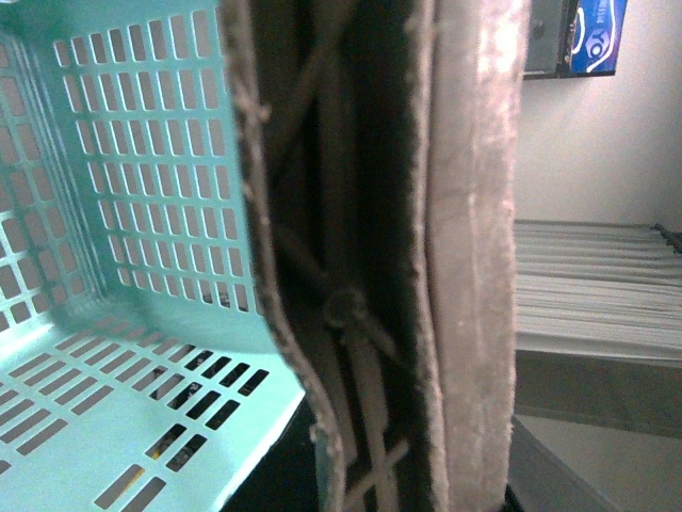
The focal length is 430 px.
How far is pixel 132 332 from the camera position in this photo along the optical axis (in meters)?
0.306

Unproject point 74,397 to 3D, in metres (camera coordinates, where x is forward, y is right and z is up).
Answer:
(0.256, -0.162, -0.082)

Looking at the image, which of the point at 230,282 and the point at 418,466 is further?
the point at 230,282

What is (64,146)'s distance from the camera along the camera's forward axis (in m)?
0.293

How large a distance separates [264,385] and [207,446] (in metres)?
0.048

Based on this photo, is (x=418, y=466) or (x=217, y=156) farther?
(x=217, y=156)

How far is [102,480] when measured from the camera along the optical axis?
210 millimetres

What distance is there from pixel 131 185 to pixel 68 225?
0.062 meters

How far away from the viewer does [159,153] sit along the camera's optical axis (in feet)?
0.902

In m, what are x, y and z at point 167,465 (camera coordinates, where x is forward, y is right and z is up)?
(0.214, -0.088, -0.103)

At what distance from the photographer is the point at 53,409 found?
0.815 ft

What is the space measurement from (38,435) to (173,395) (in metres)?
0.072

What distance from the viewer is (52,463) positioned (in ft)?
0.717

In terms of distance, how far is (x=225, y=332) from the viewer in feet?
0.973

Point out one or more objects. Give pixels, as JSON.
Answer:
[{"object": "handles", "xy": [474, 266]}]

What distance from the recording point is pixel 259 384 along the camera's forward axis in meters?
0.258

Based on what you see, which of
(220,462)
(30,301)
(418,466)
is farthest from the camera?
(30,301)

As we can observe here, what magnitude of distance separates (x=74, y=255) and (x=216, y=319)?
0.120 meters
